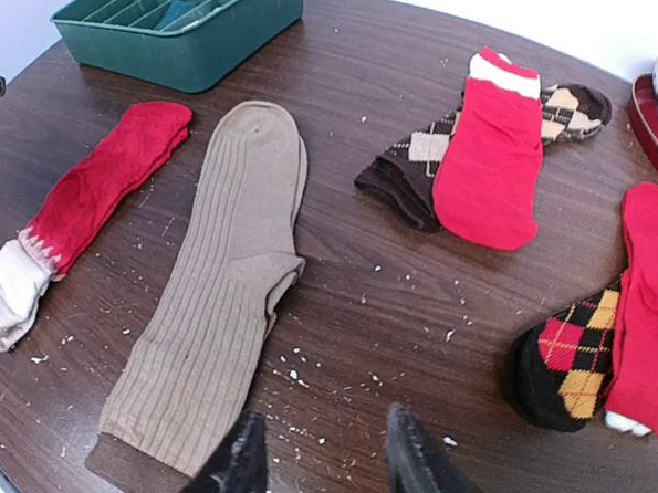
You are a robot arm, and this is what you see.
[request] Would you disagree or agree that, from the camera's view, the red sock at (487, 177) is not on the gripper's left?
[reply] agree
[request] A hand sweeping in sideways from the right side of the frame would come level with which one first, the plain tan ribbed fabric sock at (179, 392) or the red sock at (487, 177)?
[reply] the red sock
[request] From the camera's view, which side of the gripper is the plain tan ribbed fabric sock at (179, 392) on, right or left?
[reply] left
